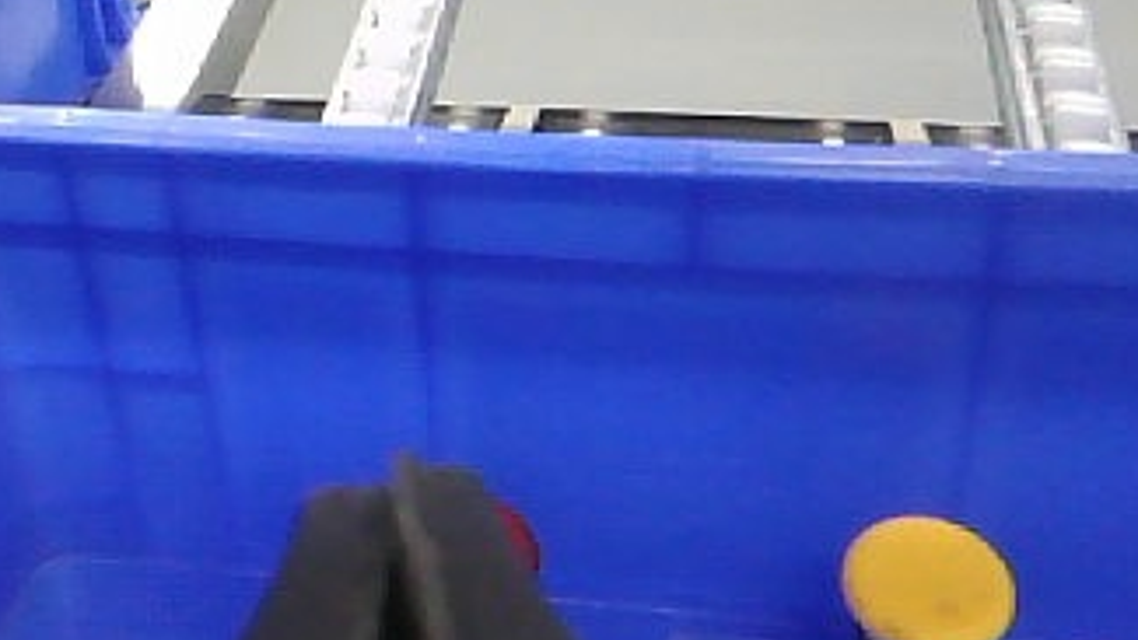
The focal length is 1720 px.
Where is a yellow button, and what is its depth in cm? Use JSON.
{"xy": [926, 582], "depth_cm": 40.7}
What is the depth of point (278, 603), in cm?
9.3
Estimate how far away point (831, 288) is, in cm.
42.4
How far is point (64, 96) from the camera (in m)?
0.73
